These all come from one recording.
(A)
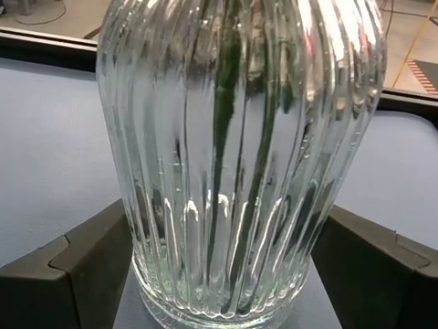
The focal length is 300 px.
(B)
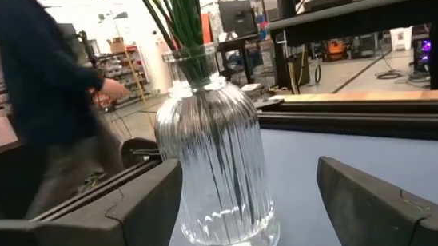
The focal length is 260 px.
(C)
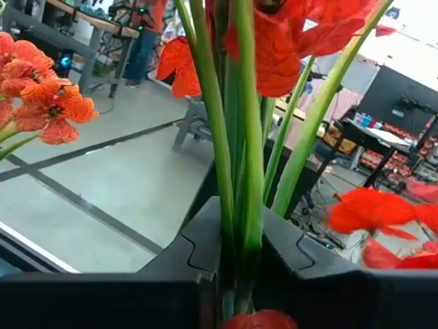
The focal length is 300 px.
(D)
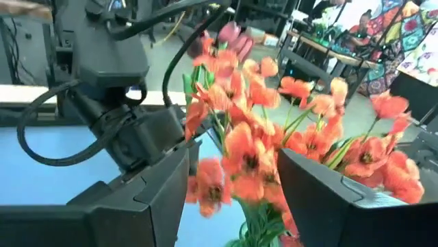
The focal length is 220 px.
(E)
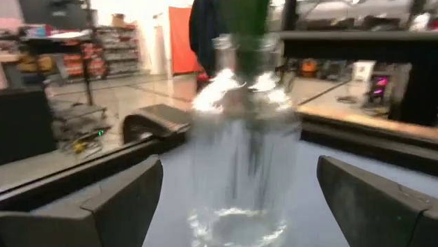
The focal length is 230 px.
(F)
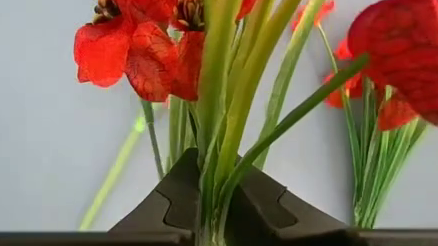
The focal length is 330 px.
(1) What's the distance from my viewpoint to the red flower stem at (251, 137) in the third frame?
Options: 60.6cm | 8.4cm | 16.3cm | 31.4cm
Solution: 8.4cm
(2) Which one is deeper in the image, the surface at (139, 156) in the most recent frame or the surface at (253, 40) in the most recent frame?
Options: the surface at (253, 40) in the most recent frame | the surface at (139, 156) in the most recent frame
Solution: the surface at (139, 156) in the most recent frame
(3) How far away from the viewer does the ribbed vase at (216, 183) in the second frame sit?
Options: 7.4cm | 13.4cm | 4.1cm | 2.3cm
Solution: 13.4cm
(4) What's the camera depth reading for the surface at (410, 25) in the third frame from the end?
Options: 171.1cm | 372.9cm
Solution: 372.9cm
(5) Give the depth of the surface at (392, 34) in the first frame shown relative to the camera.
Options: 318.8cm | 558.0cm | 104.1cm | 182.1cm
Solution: 318.8cm
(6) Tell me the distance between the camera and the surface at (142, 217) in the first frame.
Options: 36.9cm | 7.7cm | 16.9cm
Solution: 7.7cm
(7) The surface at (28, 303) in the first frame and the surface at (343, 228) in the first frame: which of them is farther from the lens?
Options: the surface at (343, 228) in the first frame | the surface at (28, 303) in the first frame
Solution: the surface at (343, 228) in the first frame
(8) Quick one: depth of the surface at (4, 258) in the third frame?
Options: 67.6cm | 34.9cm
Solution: 34.9cm
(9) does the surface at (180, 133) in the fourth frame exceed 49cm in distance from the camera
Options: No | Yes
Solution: No
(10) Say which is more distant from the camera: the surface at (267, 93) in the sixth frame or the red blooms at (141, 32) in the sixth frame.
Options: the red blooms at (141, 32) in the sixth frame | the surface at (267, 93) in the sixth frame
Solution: the surface at (267, 93) in the sixth frame
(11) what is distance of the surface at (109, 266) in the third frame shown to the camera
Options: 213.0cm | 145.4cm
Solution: 145.4cm
